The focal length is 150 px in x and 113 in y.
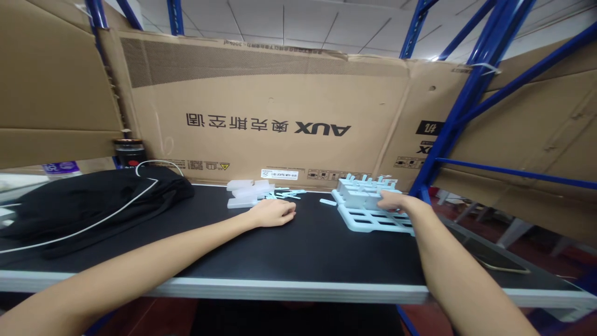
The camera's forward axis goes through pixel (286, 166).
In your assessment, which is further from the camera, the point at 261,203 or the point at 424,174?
the point at 424,174

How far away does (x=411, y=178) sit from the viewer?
1.990 ft

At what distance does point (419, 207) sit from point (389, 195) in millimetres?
76

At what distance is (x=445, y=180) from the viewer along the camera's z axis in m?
0.566

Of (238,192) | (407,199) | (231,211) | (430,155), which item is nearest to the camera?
(407,199)

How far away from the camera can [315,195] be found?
22.42 inches

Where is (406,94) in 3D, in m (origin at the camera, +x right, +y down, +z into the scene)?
(0.388, -0.310, 0.478)

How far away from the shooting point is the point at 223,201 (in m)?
0.535

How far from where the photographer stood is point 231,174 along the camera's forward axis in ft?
1.889

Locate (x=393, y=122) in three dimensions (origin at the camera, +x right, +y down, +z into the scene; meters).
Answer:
(0.373, -0.207, 0.513)

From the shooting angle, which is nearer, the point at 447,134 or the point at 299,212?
the point at 299,212

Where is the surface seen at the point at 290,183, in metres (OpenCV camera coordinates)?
(0.020, 0.087, 0.602)

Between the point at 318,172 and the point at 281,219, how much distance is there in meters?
0.297

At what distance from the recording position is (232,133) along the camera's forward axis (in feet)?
1.694

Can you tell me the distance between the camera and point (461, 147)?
1.698 feet

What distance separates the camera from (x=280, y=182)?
594mm

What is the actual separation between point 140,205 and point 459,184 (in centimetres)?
100.0

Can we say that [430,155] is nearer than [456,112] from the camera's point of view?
No

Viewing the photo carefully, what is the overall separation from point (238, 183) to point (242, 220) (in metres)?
0.261

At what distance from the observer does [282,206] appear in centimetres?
37.5

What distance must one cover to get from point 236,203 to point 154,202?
0.207m

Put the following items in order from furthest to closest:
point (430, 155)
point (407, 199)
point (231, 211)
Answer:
1. point (430, 155)
2. point (231, 211)
3. point (407, 199)

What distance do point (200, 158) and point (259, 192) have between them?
29.0 centimetres
